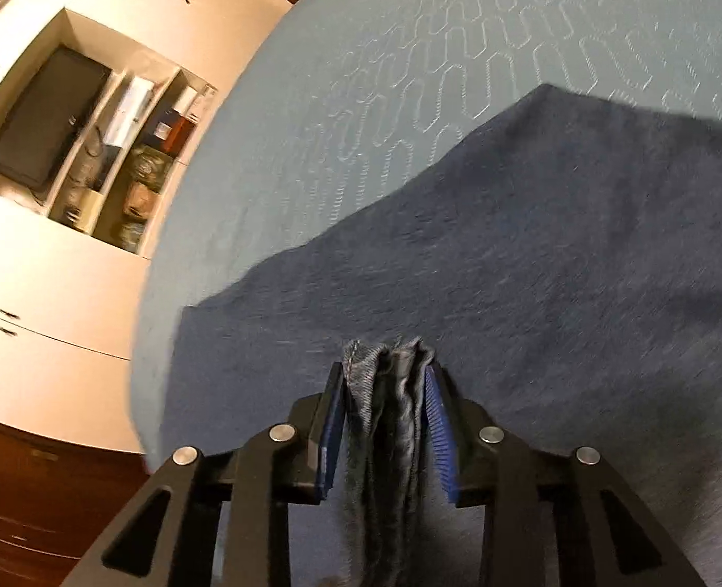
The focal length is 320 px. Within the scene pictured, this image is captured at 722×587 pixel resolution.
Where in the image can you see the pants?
(565,261)

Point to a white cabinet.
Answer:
(41,288)

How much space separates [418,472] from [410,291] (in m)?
0.07

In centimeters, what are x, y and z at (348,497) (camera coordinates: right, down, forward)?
(-0.6, 8.2, 11.2)

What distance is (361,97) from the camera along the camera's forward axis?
229mm

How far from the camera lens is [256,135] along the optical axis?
362 mm

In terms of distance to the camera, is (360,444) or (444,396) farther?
(360,444)

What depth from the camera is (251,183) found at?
12.28 inches

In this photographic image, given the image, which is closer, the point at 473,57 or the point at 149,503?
the point at 149,503

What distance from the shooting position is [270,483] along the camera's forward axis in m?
0.06

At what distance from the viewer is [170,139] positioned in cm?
138.3

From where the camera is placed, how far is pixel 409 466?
0.10 m

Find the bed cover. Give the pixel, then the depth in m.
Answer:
(433, 53), 0.190 m

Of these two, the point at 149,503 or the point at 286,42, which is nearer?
the point at 149,503

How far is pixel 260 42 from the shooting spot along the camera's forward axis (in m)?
1.60

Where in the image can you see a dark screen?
(47, 115)

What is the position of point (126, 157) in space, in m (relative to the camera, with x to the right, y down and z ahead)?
(-1.227, -0.691, 1.231)

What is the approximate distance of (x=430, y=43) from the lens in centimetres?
19.7

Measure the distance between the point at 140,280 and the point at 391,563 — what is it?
5.557 ft

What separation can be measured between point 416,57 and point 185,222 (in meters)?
0.43

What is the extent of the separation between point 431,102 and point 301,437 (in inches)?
7.62
